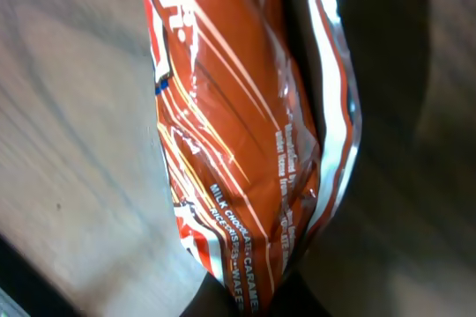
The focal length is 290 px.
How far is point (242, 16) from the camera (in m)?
0.058
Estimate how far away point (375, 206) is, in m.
0.083
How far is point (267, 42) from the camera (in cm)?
6.0
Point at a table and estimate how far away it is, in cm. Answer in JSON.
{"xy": [47, 132], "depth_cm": 13.0}
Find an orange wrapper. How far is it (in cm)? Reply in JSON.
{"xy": [241, 151], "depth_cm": 6.3}
